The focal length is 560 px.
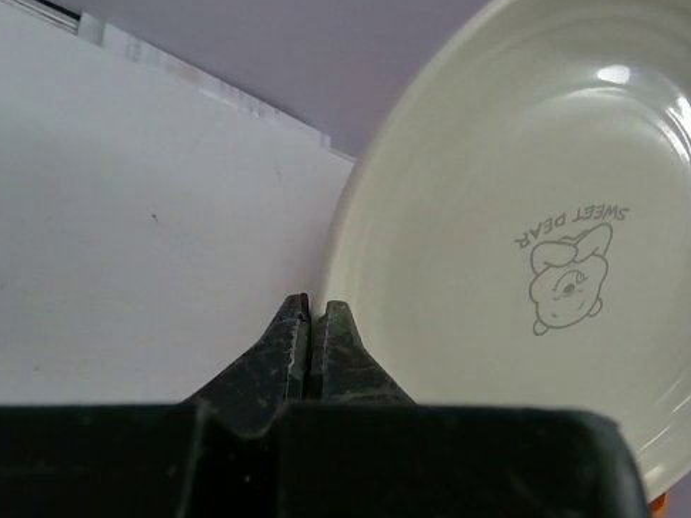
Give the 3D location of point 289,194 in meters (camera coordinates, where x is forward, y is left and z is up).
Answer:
(0.625, 0.063, 0.072)

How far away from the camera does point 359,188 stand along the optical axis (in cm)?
13.1

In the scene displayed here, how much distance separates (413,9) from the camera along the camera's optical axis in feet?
1.888

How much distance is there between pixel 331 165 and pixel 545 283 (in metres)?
0.538

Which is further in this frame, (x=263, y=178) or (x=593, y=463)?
(x=263, y=178)

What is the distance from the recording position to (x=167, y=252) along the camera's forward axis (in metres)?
0.486

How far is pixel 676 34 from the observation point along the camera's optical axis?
15.4 centimetres

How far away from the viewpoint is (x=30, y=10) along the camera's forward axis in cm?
50.1

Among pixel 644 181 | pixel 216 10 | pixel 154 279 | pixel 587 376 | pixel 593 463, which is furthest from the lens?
pixel 216 10

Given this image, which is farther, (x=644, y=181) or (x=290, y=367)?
(x=644, y=181)

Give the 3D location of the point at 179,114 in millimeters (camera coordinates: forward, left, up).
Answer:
(560, 168, 146)

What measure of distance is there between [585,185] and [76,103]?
1.483ft

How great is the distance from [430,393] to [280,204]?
45.1cm

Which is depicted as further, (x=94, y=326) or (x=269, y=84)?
(x=269, y=84)

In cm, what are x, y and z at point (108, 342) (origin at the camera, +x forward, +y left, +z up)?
(42.0, 17.9, -6.3)

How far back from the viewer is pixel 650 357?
0.710 ft

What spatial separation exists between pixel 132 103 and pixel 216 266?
17.6cm

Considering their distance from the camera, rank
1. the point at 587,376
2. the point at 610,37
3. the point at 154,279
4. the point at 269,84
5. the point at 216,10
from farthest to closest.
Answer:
the point at 269,84 → the point at 216,10 → the point at 154,279 → the point at 587,376 → the point at 610,37

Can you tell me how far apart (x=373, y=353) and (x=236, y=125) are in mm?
496

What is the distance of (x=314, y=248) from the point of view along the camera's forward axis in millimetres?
619

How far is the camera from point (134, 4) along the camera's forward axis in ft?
1.766

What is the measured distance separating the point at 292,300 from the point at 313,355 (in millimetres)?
37

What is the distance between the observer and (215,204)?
1.789 feet
